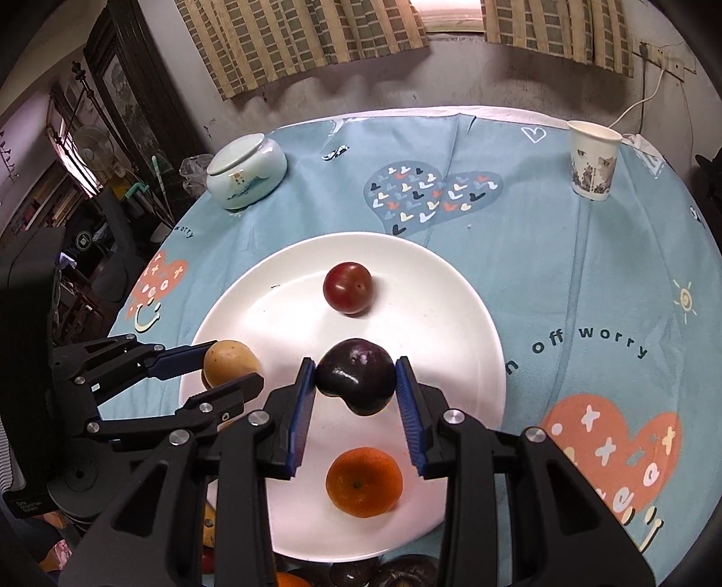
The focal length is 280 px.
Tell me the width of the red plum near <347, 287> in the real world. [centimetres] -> It measures about 3.9 centimetres.
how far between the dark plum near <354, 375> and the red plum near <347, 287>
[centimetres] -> About 10.2 centimetres, straight-line.
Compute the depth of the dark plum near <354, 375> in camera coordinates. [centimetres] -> About 10.8 centimetres from the camera.
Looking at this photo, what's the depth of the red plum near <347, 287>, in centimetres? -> Maybe 20.3 centimetres.
